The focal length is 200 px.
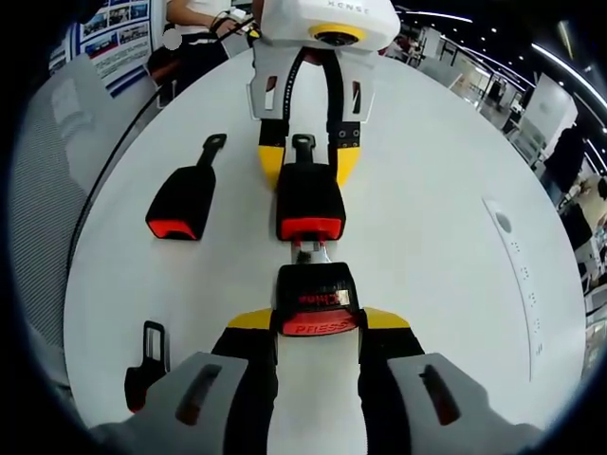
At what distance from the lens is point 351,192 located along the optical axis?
0.647 ft

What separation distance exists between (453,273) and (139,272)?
29.2 centimetres

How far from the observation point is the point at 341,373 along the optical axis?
0.108m

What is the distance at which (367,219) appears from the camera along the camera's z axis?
181mm

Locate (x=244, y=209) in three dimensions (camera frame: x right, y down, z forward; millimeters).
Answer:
(-60, -14, 174)

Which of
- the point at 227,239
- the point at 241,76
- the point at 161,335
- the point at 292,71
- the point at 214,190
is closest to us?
the point at 161,335

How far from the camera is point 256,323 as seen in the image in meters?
0.088

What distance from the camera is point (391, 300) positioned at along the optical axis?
14.0 centimetres

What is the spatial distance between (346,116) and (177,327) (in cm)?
21.1

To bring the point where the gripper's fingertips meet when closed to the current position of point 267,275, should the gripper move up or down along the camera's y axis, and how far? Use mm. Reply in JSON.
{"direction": "up", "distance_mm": 25}

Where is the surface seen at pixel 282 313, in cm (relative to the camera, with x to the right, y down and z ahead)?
(-1.7, 5.2, 11.0)

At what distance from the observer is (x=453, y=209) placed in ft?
0.667

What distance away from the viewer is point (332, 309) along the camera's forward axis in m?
0.112

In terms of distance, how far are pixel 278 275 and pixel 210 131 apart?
0.243 metres

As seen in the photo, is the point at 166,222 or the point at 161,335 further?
the point at 166,222

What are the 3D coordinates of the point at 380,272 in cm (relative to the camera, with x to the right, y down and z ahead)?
(5.7, 3.8, 15.3)

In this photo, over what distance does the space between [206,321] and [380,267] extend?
0.463 feet

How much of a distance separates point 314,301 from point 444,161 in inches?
11.67

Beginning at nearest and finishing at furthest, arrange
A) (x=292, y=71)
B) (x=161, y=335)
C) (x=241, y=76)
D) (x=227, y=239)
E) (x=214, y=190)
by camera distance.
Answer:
(x=161, y=335) → (x=292, y=71) → (x=227, y=239) → (x=214, y=190) → (x=241, y=76)

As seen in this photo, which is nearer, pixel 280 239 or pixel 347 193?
pixel 280 239

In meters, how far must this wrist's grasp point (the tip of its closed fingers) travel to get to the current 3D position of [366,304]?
0.040

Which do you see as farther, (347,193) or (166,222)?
(347,193)

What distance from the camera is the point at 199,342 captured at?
108 mm

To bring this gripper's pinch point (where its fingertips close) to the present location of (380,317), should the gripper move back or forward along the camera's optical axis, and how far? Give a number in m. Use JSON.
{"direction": "back", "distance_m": 0.031}

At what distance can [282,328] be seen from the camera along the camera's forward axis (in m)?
0.109

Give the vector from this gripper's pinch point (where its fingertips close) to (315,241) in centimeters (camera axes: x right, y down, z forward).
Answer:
(0.0, -5.0, 3.0)

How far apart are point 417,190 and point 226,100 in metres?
0.373
